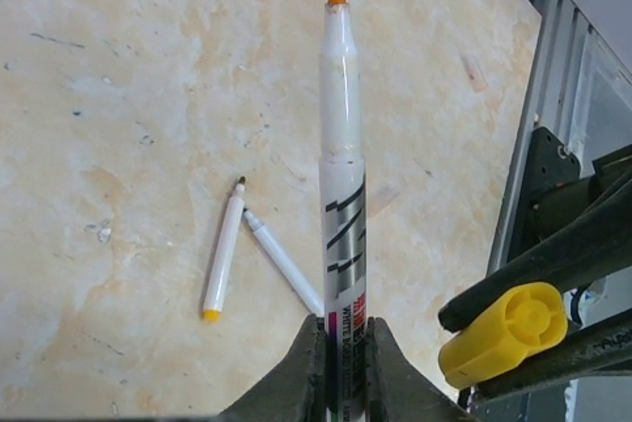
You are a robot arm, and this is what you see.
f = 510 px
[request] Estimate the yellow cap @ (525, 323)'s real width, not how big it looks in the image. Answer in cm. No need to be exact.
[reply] 1 centimeter.
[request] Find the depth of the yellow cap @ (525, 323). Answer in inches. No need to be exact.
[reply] 4 inches.
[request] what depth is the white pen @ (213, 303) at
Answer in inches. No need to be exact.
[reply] 11 inches.
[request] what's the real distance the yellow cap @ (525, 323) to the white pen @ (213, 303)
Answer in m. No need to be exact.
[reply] 0.21 meters.
